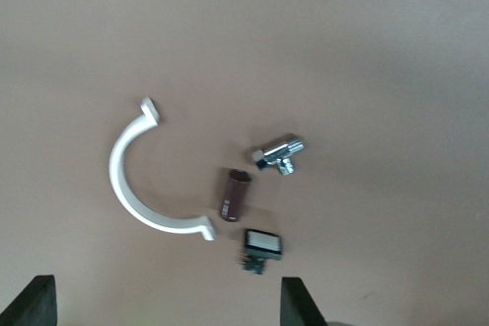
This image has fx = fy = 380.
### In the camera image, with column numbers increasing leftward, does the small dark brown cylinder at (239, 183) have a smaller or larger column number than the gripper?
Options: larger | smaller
smaller

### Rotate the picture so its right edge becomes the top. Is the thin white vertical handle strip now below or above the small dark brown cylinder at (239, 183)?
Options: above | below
below

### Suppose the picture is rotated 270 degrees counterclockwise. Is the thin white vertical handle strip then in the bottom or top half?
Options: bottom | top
top

